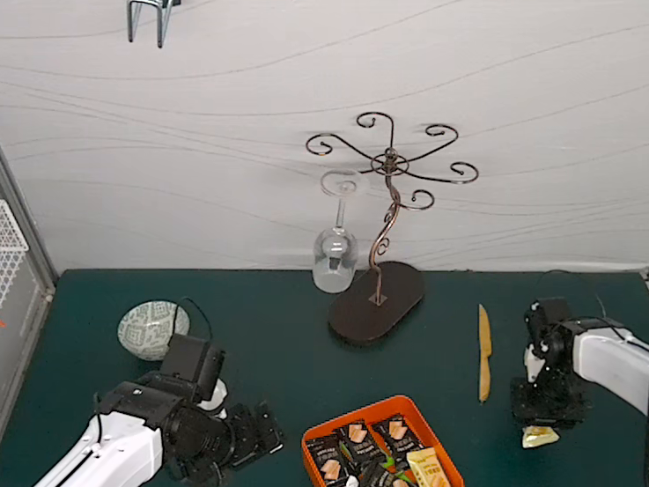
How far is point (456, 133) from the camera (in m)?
0.98
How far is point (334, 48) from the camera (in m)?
0.94
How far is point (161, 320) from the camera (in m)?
1.14
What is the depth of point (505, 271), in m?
1.26
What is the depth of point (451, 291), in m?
1.24
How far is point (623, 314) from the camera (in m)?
1.18
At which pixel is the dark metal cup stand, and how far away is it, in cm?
(383, 292), 116.6 cm
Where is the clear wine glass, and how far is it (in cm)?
(336, 254), 97.2 cm
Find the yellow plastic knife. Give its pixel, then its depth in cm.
(485, 334), 114.4 cm
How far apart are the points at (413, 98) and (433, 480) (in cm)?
58.6
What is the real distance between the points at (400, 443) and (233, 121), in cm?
55.9
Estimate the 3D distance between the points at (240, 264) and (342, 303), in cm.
22.4
